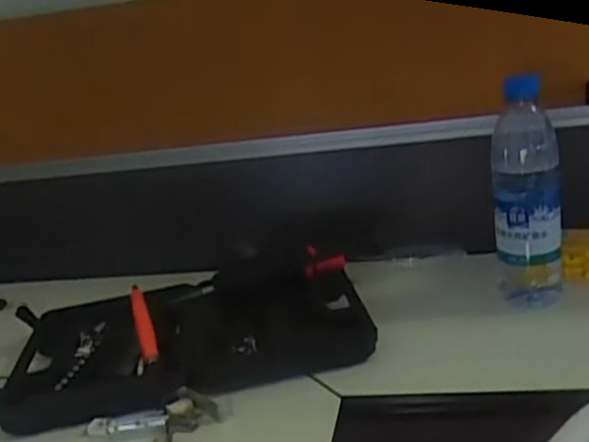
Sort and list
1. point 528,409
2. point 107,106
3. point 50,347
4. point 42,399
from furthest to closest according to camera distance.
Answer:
1. point 107,106
2. point 50,347
3. point 42,399
4. point 528,409

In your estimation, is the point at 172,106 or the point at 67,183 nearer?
the point at 172,106

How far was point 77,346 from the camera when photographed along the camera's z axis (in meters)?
0.700

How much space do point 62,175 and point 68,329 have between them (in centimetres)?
21.3

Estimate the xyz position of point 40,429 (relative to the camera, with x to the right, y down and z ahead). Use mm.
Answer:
(-215, 176, 577)

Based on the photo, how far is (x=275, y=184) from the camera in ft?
2.560

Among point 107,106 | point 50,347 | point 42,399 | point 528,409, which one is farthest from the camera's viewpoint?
point 107,106

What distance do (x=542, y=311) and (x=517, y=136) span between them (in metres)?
0.174

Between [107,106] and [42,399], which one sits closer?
[42,399]

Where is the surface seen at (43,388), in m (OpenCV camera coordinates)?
(-0.220, 0.148, 0.600)

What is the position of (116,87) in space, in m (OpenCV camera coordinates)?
(-0.197, -0.148, 0.752)

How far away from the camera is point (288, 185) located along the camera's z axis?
0.783 m

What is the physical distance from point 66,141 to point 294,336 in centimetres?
50.3

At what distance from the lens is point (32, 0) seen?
28.85 inches

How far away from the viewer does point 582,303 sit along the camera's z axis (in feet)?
2.116

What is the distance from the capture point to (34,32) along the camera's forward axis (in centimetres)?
69.5

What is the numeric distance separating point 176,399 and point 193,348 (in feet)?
0.237

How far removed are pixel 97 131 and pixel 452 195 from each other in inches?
18.56

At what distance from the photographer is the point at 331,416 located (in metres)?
0.546

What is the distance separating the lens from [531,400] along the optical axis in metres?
0.523

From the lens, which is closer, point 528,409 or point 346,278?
point 528,409

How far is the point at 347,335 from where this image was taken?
0.616 meters

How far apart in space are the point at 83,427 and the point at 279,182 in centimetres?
34.2
